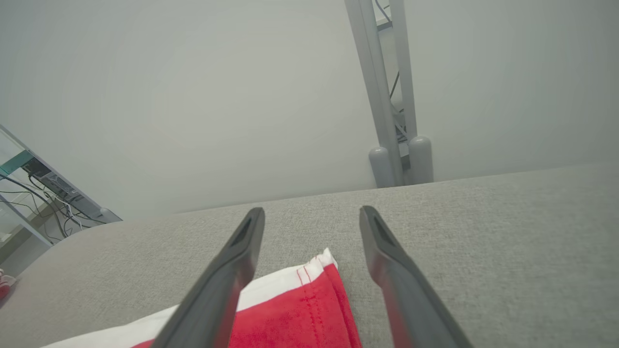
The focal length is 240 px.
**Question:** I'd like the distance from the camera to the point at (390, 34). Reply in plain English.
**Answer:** The distance from the camera to the point at (390, 34) is 34.2 cm.

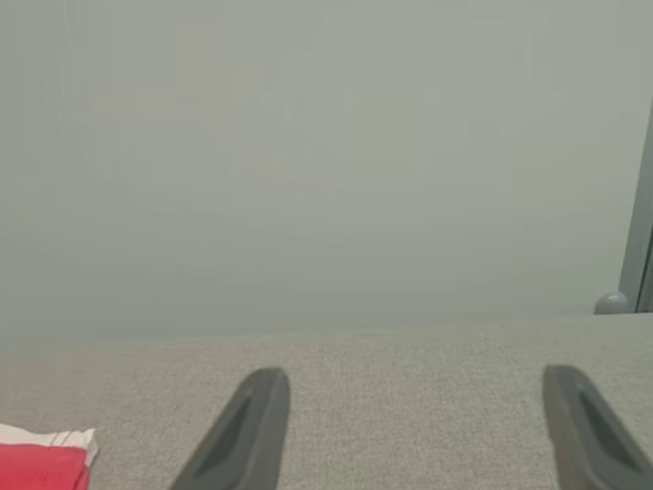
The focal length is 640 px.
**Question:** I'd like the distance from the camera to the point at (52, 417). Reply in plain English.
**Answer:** The distance from the camera to the point at (52, 417) is 37.3 cm.

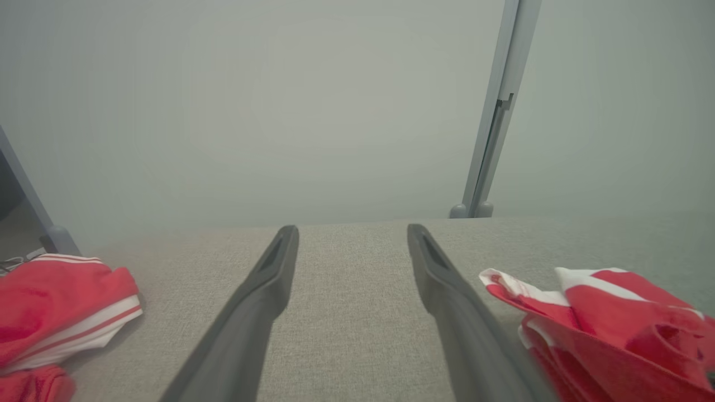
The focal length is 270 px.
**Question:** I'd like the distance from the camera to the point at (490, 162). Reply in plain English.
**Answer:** The distance from the camera to the point at (490, 162) is 66.4 cm.

